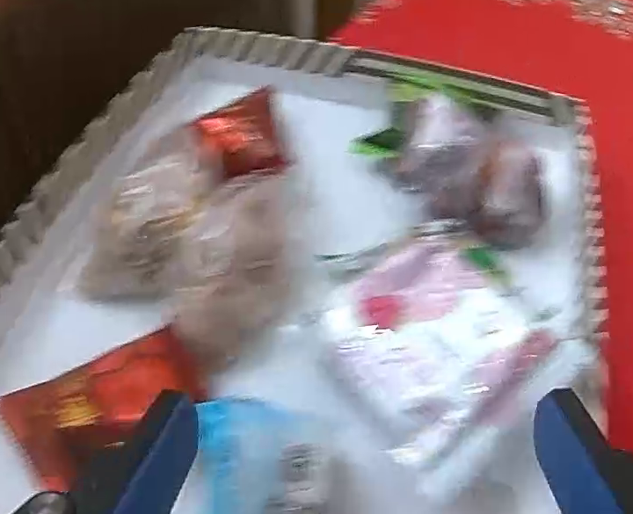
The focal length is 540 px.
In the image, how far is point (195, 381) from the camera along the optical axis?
174 mm

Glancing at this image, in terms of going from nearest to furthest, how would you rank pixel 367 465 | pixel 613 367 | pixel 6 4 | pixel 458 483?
pixel 458 483, pixel 367 465, pixel 613 367, pixel 6 4

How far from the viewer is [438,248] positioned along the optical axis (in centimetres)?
17.0

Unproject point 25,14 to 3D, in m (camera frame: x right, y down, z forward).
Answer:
(-0.214, -0.172, 0.320)

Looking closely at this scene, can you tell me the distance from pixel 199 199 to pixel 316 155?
8.8 centimetres

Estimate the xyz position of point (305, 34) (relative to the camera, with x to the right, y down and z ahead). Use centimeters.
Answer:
(-2.0, -31.7, 72.6)

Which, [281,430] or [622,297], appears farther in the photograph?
[622,297]

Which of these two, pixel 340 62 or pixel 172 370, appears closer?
pixel 172 370

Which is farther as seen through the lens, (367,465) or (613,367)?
(613,367)

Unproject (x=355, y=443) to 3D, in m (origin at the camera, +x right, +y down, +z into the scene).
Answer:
(0.013, 0.063, 0.174)

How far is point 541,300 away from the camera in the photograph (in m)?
0.21

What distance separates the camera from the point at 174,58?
0.28 metres

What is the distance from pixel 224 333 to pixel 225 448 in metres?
0.05

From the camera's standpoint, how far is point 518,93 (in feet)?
0.84

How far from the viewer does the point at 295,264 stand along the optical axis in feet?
0.72

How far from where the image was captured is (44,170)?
0.40 m

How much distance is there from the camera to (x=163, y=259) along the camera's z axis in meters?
0.19

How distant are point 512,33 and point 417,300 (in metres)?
0.30

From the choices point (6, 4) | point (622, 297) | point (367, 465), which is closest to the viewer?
point (367, 465)

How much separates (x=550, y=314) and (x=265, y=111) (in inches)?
6.32

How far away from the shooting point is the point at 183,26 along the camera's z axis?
508 mm

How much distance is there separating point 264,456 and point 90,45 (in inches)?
15.11

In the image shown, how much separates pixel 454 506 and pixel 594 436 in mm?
85
